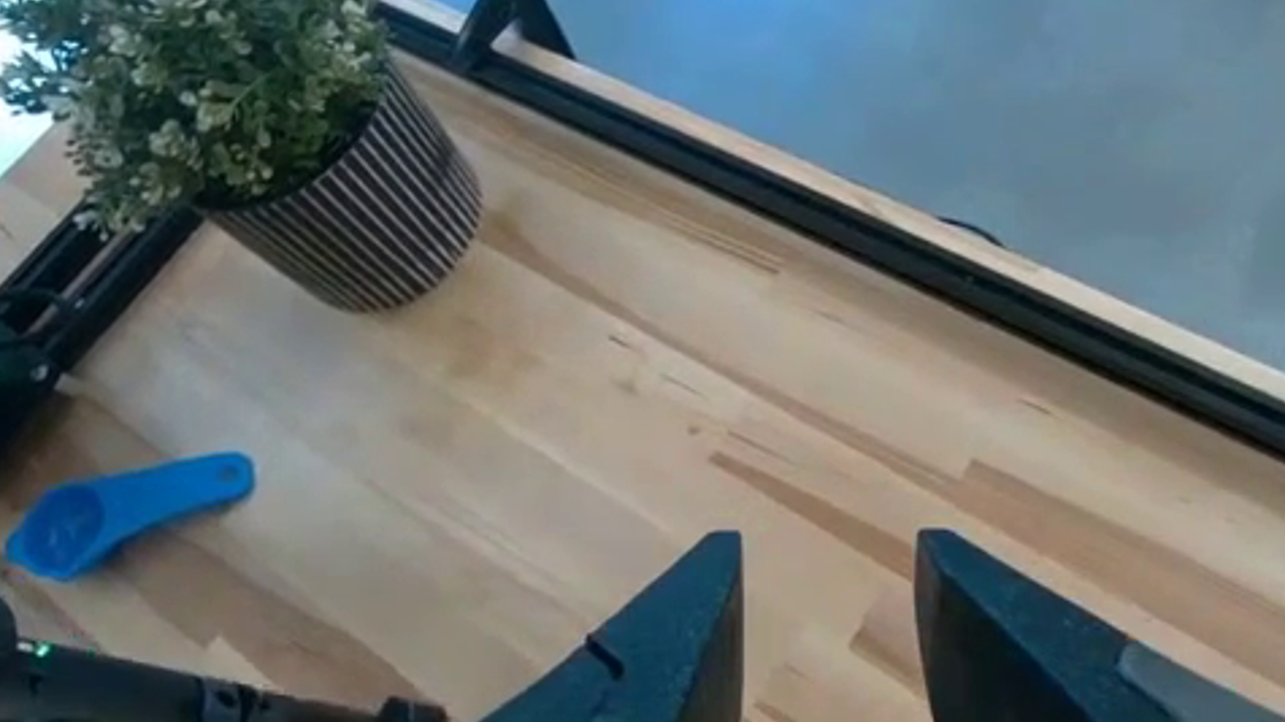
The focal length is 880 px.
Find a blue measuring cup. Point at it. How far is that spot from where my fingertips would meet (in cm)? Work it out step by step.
Where the fingertips would meet: at (839, 565), depth ≈ 10.9 cm
Blue measuring cup: at (104, 509), depth ≈ 49.2 cm
Ahead = object depth - fingertip depth = 49.2 - 10.9 = 38.3 cm
Right of the fingertips ≈ -38.1 cm
Down from the fingertips ≈ 3.4 cm
Total distance = √(ahead² + right² + down²) = √(38.3² + (-38.1)² + 3.4²) = 54.1 cm
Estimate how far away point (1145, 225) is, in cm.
142.9
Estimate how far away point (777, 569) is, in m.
0.441
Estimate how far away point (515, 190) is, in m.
0.558
